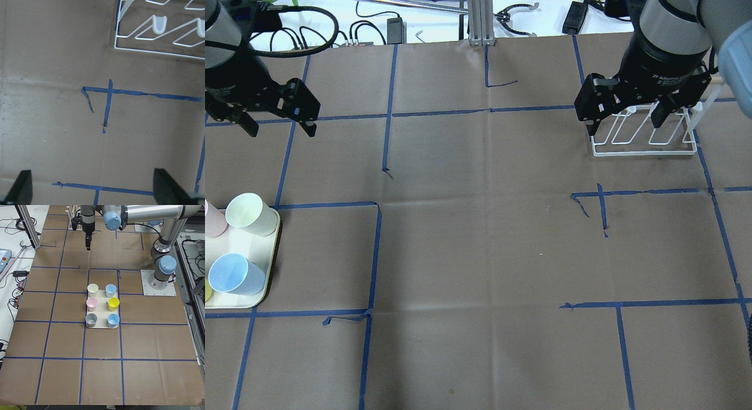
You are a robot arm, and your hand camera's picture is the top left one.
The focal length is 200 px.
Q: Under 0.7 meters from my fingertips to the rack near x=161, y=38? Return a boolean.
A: true
